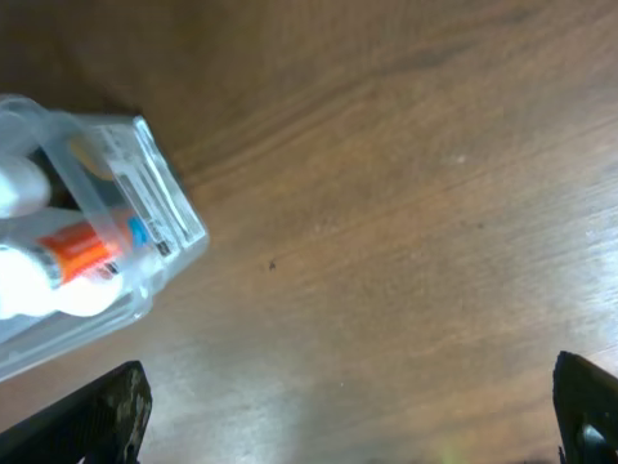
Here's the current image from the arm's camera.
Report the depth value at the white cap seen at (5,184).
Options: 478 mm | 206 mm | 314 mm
206 mm
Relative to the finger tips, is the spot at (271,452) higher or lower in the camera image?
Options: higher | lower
lower
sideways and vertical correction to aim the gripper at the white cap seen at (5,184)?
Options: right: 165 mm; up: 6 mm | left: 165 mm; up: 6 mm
left: 165 mm; up: 6 mm
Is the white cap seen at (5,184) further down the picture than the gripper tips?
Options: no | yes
no
